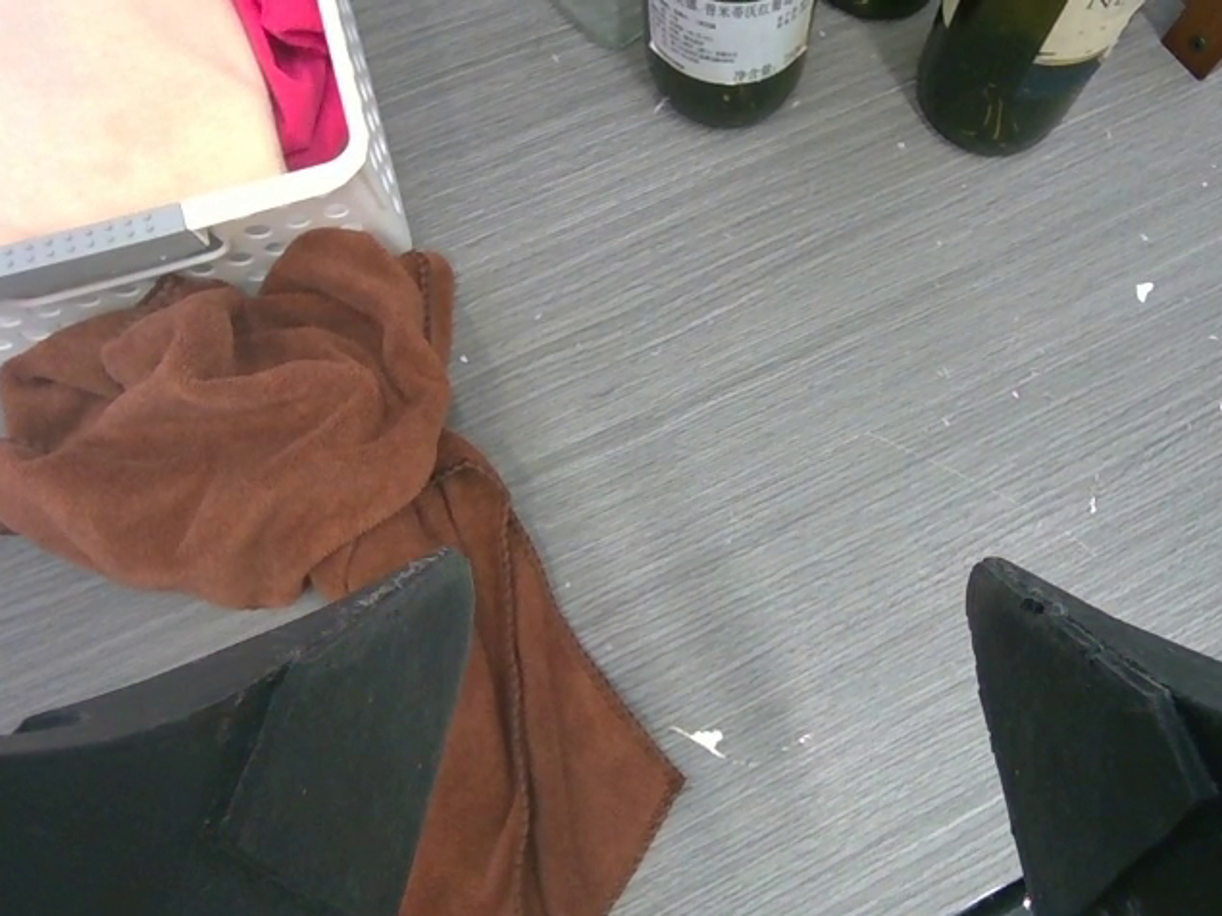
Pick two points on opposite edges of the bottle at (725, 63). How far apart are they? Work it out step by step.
Real size ≈ 6.6 cm
Edges: (649, 63), (801, 63)
Apparent size = 801 − 649 = 152 px
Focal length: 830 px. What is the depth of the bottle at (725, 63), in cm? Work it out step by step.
Distance from the camera = focal length × real size / apparent size = 830 × 6.6 / 152 = 36.0 cm
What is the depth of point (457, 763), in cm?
30.5
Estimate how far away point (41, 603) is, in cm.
32.6
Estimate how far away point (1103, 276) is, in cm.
38.2
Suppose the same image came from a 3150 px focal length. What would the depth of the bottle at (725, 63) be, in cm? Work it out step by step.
Distance from the camera = focal length × real size / apparent size = 3150 × 6.6 / 152 = 136.8 cm
